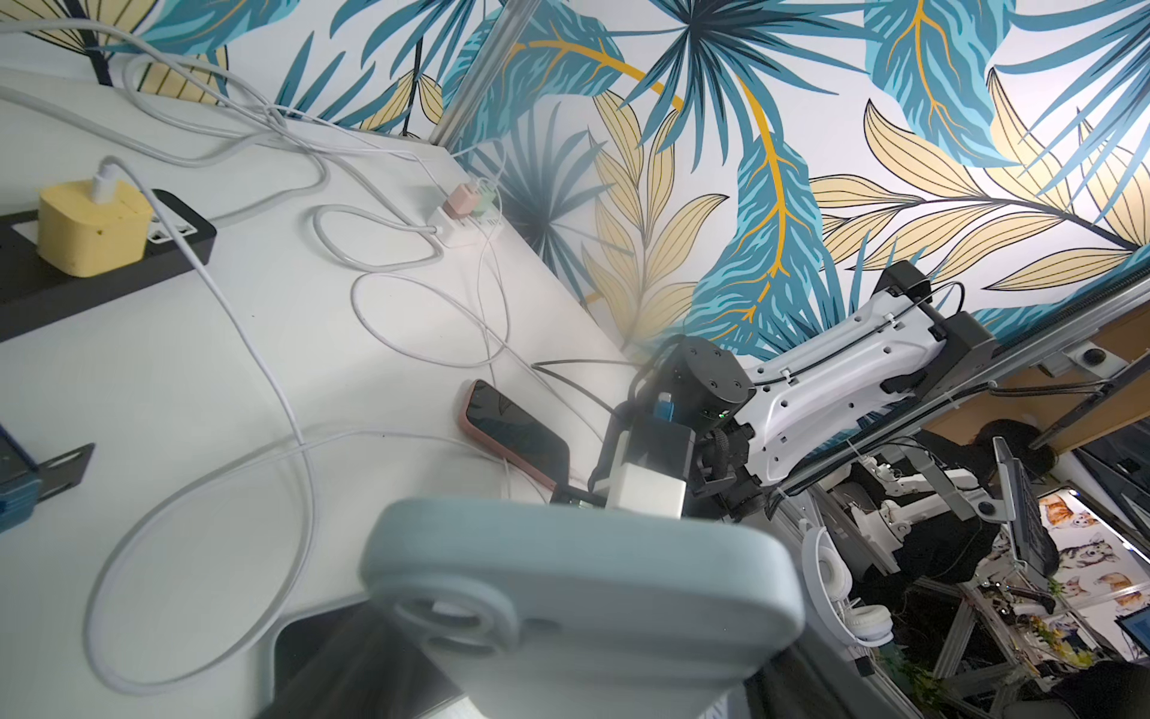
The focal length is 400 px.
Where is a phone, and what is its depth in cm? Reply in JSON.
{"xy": [497, 423], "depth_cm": 45.1}
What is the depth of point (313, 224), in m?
0.435
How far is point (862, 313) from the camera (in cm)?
38.2
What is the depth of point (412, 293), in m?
0.498
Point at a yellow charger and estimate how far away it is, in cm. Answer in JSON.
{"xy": [102, 228], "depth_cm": 23.1}
